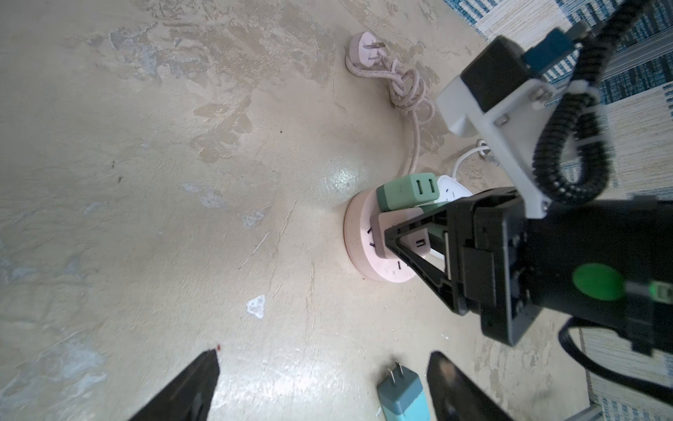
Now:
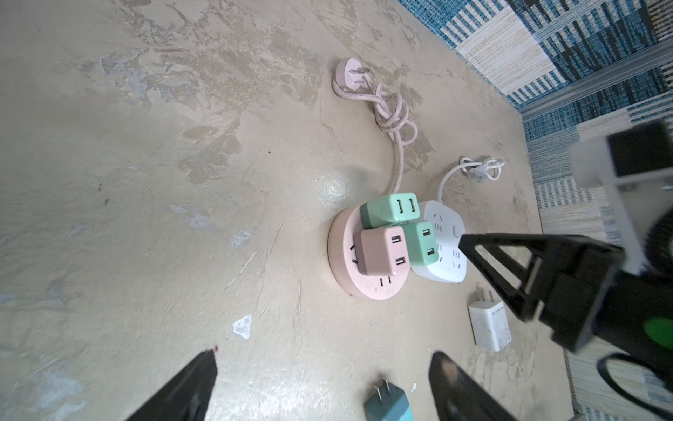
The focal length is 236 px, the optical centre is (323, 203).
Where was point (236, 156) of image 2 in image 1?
[247, 135]
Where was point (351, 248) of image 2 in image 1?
[368, 232]
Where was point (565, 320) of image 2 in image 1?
moved
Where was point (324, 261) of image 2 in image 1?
[338, 244]
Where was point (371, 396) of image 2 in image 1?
[384, 379]
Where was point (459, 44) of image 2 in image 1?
[478, 20]
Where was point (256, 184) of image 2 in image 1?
[268, 164]
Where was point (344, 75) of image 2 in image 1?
[358, 51]
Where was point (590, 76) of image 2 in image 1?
[622, 52]
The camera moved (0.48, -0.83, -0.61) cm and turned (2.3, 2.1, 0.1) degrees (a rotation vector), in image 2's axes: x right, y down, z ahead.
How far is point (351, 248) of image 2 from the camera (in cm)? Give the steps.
Same point in image 1: (368, 232)
Lens distortion: small
With the camera's turn undone = (368, 232) rotated by (-2.3, -2.1, -0.1) degrees = (359, 241)
Disparity in x = 359 - 351 = 8 px, too small to triangulate
Depth ≈ 24.1 cm
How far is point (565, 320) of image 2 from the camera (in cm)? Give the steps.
Same point in image 1: it moved, so can't triangulate
Depth ≈ 15.8 cm
